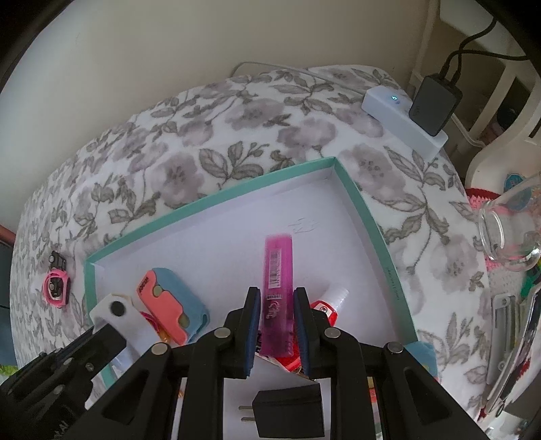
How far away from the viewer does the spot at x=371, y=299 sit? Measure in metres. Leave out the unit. 0.15
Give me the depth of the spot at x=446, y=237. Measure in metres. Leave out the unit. 0.16
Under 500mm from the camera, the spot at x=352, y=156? Yes
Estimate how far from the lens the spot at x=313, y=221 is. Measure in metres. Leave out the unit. 0.18
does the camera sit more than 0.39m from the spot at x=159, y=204 No
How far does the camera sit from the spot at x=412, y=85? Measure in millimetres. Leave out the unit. 280
